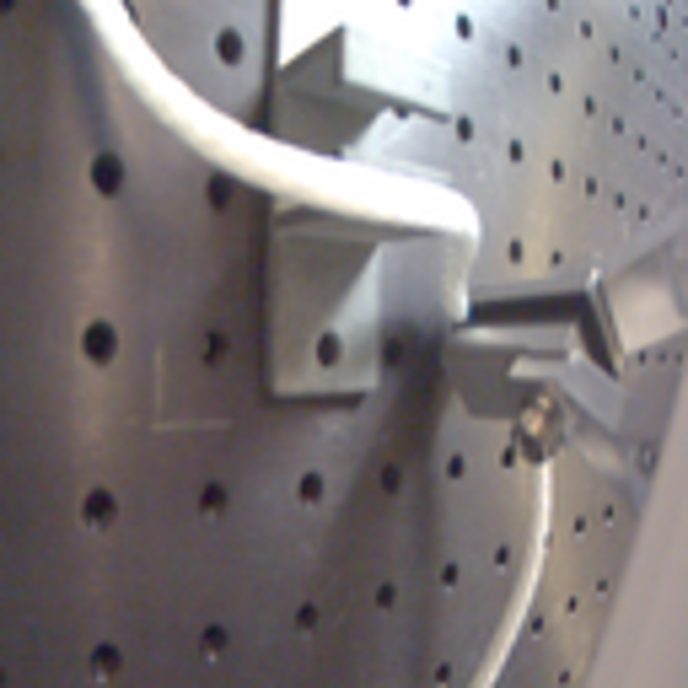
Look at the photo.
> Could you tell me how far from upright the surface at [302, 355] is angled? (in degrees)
90
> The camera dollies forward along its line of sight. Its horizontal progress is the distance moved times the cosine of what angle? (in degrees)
54
